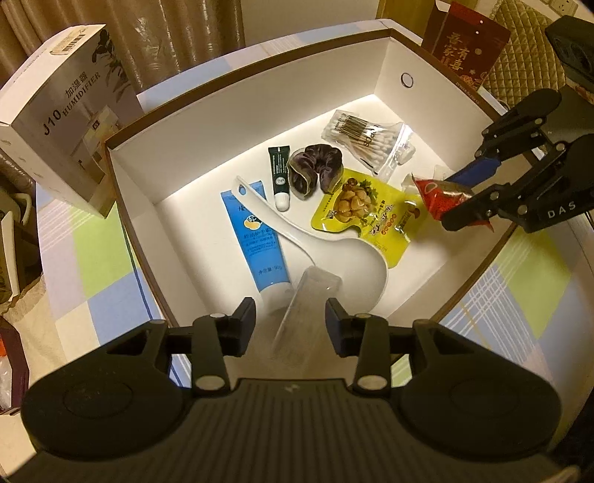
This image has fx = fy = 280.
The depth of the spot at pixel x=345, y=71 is 28.1cm.
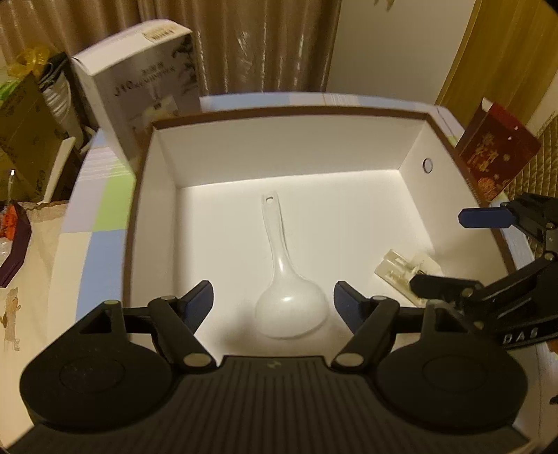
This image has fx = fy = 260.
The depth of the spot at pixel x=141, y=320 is 8.6cm.
